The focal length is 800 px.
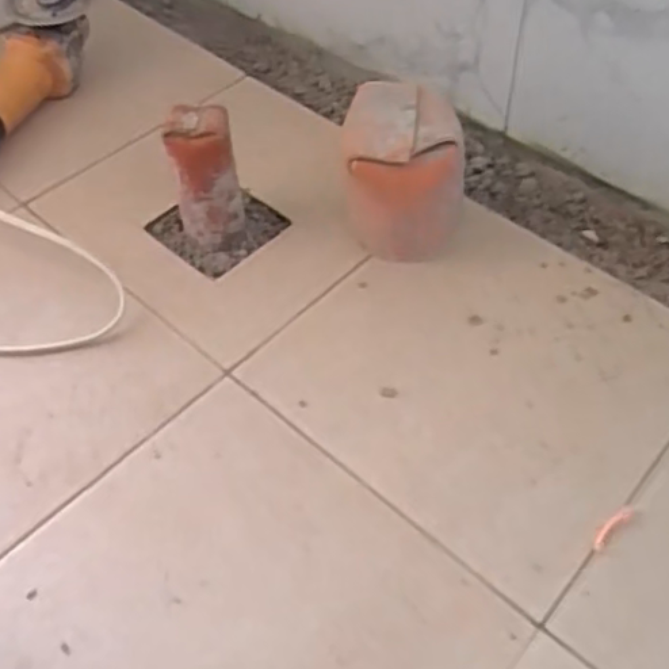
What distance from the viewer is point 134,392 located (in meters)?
0.65

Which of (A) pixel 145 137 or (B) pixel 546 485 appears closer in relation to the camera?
(B) pixel 546 485

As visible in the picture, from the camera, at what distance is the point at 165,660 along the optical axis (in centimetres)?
51.8

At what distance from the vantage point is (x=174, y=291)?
71.2 centimetres

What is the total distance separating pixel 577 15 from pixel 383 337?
0.32 m

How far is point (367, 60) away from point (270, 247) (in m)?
0.29

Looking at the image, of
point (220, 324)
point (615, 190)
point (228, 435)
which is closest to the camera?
point (228, 435)

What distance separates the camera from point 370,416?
622 mm

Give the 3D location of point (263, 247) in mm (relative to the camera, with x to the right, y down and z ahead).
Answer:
(-66, -82, 741)

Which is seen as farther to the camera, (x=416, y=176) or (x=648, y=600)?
(x=416, y=176)

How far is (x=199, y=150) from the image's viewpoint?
26.31 inches

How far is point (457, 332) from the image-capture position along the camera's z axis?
0.67m

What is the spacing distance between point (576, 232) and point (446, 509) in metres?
0.34

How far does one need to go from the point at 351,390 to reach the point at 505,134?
346 millimetres

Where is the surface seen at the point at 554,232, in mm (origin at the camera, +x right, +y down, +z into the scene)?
(215, -100, 765)

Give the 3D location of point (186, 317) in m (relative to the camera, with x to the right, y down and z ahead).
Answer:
(-0.127, -0.016, 0.690)

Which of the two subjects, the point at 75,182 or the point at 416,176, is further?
the point at 75,182

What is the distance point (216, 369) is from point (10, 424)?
0.526ft

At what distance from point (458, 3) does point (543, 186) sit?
0.20 meters

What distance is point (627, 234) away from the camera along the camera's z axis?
0.76 metres

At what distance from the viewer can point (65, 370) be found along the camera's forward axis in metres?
0.66

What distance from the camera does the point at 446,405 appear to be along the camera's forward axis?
0.62 m

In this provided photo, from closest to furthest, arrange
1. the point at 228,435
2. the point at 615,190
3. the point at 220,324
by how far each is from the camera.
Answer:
the point at 228,435
the point at 220,324
the point at 615,190
